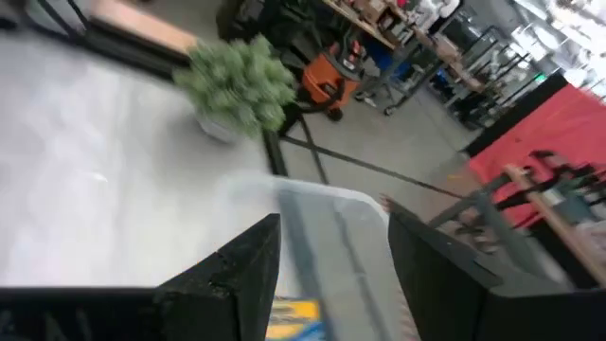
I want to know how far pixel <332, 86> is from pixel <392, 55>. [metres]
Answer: 1.21 m
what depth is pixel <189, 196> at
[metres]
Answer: 0.37 m
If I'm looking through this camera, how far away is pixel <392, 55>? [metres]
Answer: 3.34 m
